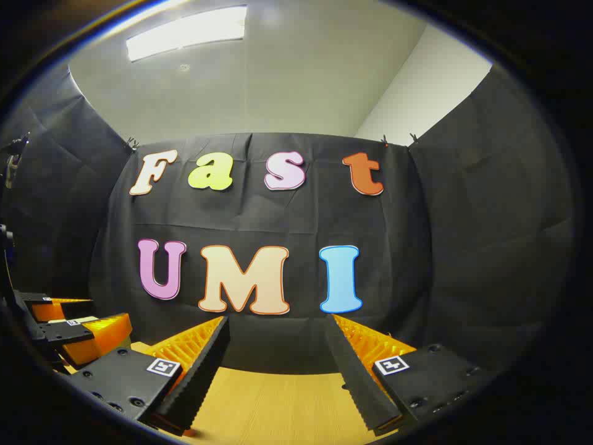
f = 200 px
1. For pixel [229, 258] and pixel [236, 141], whose distance to the camera is larger?
pixel [236, 141]
2. Quick one: depth of pixel [301, 236] (cm)? Round it.
approximately 78 centimeters
3. Straight-line distance, pixel [299, 327] to pixel [229, 258] (cm)? Round it.
approximately 41 centimeters
4. Pixel [244, 357] vs pixel [170, 263], which is nearer the lens?
pixel [244, 357]
